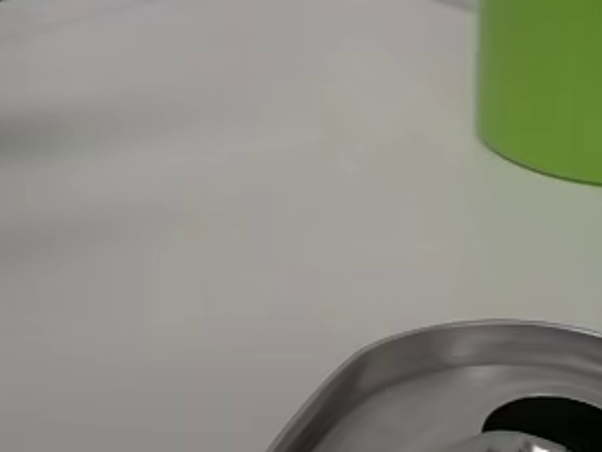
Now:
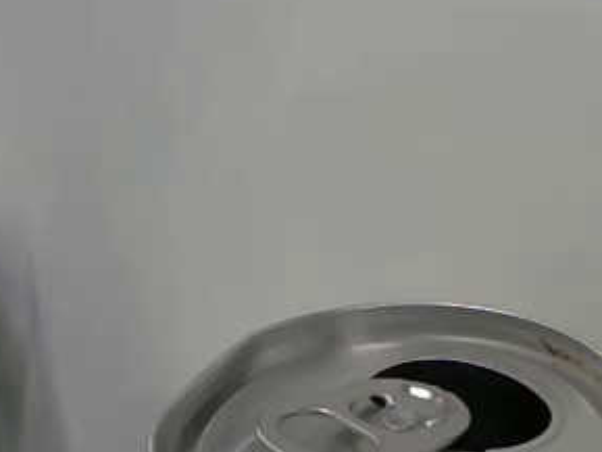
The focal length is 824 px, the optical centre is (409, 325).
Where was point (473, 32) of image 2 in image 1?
out of view
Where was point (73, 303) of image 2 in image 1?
out of view
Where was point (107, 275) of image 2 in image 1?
out of view
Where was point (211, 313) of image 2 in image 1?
out of view
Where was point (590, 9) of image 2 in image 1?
out of view
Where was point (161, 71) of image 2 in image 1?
out of view
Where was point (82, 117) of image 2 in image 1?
out of view
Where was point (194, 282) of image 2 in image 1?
out of view
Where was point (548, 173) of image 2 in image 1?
out of view
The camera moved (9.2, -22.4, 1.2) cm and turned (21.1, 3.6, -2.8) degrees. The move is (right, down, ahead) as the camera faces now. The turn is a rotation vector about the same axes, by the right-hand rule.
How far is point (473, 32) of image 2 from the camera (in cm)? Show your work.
Match in image 1: out of view, so can't triangulate
Estimated depth ≈ 46.4 cm
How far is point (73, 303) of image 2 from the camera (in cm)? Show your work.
Match in image 1: out of view, so can't triangulate
Estimated depth ≈ 119.6 cm
